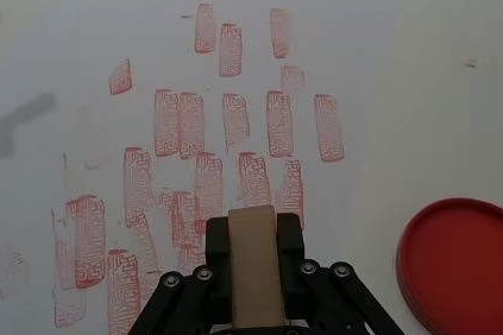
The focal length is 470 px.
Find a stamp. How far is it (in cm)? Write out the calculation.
Position in the image: (253, 284)
Endpoints: (231, 268), (278, 266)
Span in the image = sqrt((278 - 231)**2 + (268 - 266)**2) = 47 px
Real span ~ 1.6 cm
Distance = focal length * real span / span in the image = 470 * 1.6 / 47 = 16.0 cm
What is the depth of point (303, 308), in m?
0.14
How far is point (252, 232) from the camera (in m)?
0.16
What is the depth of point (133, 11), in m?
0.28
